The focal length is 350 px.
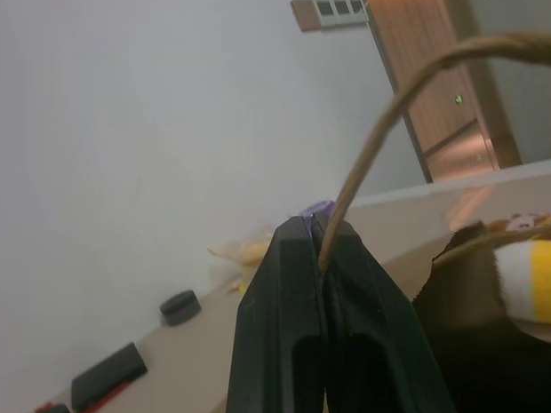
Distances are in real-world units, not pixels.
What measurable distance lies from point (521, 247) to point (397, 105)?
0.271 meters

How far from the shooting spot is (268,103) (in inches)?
34.75

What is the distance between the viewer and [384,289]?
64 mm

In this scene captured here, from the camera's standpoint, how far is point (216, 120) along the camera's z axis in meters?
0.805

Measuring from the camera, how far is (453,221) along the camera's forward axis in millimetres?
525

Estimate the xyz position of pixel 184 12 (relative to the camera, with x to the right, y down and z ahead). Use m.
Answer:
(-0.211, -0.449, 0.805)

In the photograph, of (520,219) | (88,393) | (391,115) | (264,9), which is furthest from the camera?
(264,9)

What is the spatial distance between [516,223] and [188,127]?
640mm

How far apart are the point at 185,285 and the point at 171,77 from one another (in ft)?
1.492

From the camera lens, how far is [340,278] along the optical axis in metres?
0.064

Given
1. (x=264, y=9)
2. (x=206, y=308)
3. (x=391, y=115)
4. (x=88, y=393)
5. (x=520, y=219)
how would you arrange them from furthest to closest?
(x=264, y=9) → (x=206, y=308) → (x=88, y=393) → (x=520, y=219) → (x=391, y=115)

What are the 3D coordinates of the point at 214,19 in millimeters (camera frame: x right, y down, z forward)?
(-146, -451, 836)

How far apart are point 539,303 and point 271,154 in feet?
2.235

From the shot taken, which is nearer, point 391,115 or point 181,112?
point 391,115

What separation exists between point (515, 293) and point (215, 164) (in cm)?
63.7

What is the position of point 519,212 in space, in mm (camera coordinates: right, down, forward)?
(325, 8, 457)

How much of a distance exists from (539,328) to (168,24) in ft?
2.805

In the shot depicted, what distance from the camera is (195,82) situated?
2.613 ft

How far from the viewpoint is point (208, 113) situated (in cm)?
79.8

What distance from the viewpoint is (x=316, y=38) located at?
1.014 meters

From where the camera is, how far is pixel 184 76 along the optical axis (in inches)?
30.96

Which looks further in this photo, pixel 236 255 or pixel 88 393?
pixel 236 255

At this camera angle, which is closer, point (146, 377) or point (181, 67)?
point (146, 377)
